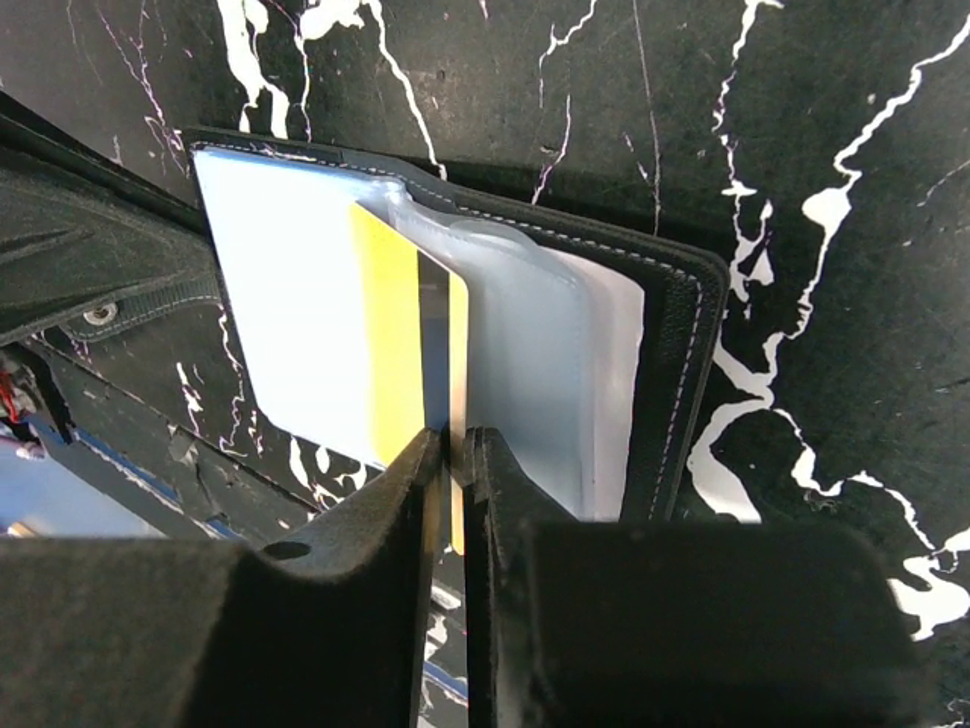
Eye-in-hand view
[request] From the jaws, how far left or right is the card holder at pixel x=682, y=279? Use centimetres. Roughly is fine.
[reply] 4 centimetres to the right
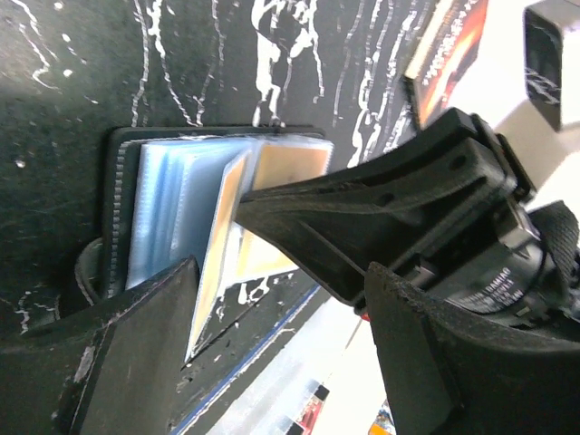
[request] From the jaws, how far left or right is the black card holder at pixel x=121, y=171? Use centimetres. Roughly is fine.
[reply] 6 centimetres to the left
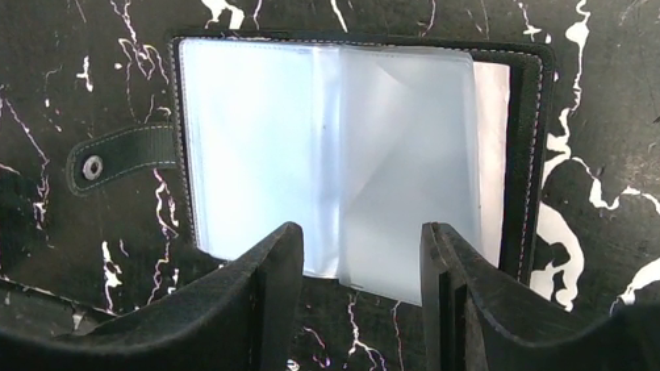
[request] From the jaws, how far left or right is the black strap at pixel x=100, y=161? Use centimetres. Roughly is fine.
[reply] 11 centimetres to the left
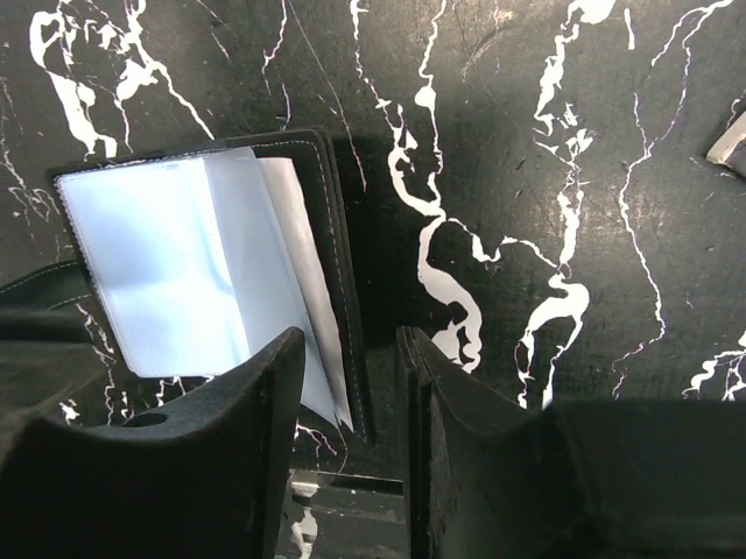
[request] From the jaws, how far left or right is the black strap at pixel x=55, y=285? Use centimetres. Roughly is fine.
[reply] 14 centimetres to the left
